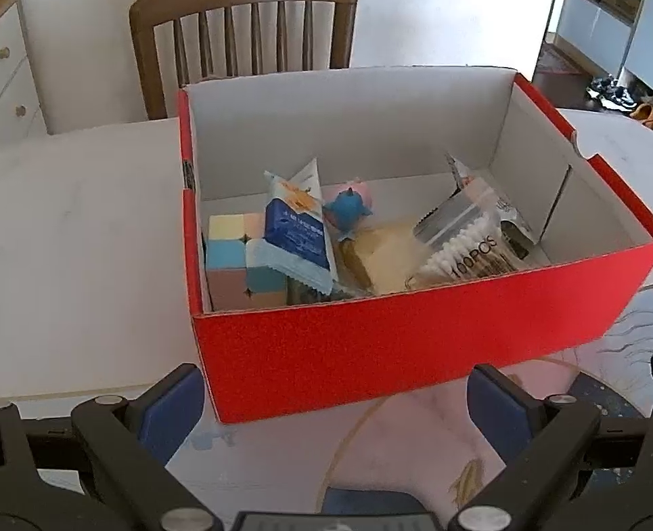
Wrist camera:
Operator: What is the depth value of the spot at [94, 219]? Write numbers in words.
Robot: Thirty-eight centimetres
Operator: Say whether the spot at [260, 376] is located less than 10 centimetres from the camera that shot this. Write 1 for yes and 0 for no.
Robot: 0
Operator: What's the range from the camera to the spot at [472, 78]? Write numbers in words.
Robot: Thirty-eight centimetres
